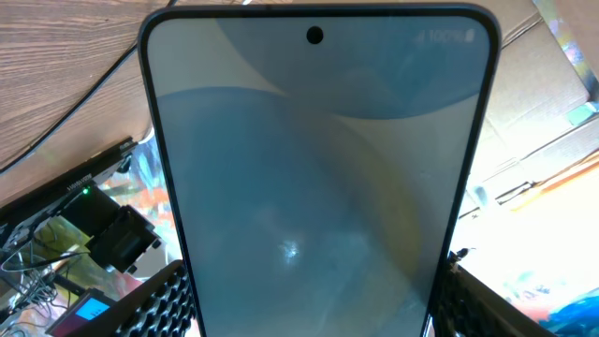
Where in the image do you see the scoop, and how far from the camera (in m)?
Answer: not found
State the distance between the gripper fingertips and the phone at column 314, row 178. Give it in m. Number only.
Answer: 0.038
